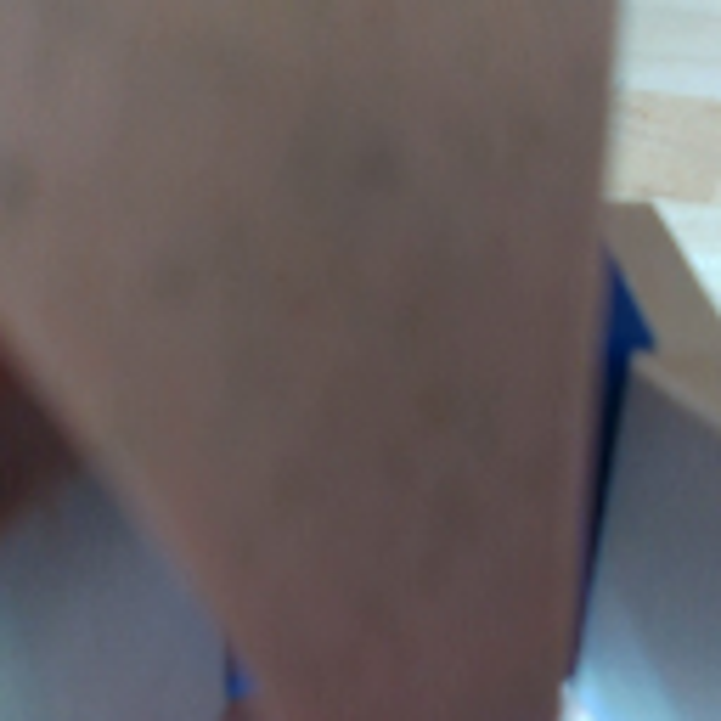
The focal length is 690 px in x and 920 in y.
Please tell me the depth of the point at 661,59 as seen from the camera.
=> 0.284 m
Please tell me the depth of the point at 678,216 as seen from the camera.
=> 0.318 m
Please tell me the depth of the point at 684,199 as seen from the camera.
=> 0.314 m
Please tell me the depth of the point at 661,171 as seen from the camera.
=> 0.307 m
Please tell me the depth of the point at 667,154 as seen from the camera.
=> 0.304 m
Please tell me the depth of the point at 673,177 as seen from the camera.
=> 0.309 m
